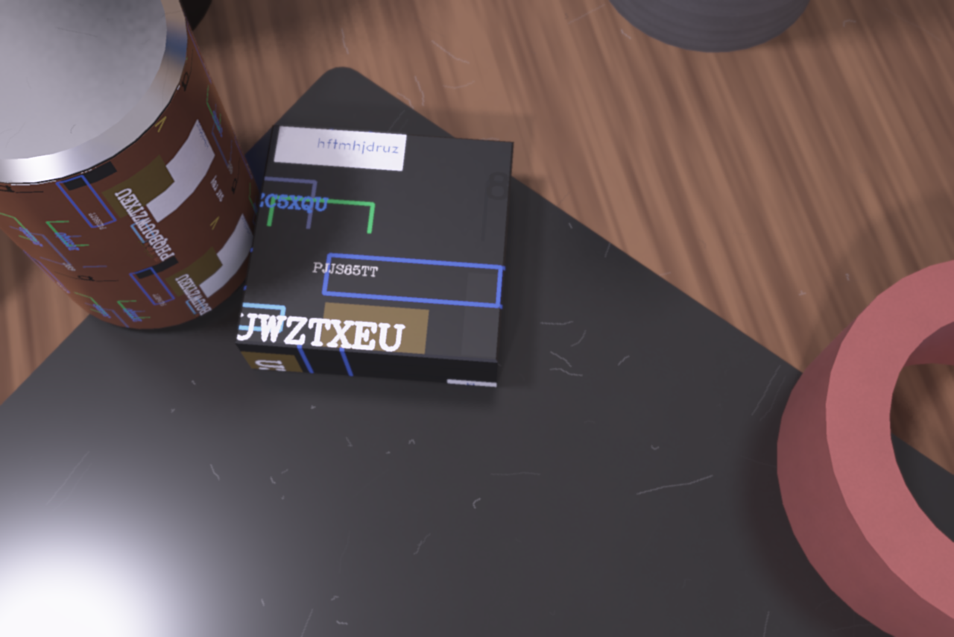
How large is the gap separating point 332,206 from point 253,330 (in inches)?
1.89

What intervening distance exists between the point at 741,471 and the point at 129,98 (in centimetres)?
21.4

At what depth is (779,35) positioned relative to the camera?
38.3 cm

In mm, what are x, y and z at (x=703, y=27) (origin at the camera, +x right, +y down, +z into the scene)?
(83, -106, 367)

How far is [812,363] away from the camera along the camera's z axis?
0.32 metres

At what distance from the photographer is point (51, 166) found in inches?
9.39

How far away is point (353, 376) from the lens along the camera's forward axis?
333mm

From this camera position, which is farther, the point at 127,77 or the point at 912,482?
the point at 912,482

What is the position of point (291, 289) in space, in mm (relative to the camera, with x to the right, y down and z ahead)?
(-59, -9, 315)

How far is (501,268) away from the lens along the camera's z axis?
1.043 feet

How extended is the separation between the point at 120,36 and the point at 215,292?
0.10 m

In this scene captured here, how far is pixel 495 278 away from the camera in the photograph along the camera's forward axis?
317 millimetres

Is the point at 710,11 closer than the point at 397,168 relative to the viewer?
No

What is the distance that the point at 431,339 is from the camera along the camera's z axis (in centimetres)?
30.9

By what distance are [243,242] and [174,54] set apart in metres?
0.09

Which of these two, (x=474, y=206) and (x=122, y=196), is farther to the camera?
(x=474, y=206)

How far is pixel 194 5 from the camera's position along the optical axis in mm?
375
